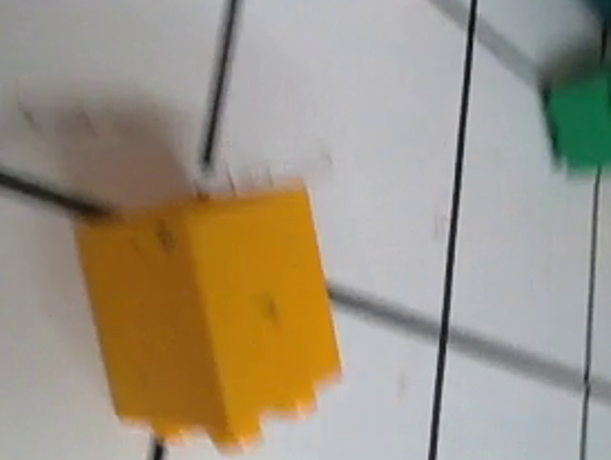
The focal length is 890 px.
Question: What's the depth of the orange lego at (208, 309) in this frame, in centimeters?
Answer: Maybe 14.7 cm.

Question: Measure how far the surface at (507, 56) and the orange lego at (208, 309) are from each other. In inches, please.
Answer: Best guess: 7.4 in.

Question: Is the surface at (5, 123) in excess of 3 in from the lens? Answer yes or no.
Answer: Yes

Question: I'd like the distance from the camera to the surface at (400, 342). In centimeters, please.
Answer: The surface at (400, 342) sits about 24.1 cm away.

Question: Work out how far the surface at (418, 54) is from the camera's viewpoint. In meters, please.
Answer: 0.257 m, roughly.

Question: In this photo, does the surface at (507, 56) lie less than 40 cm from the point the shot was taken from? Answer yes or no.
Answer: Yes

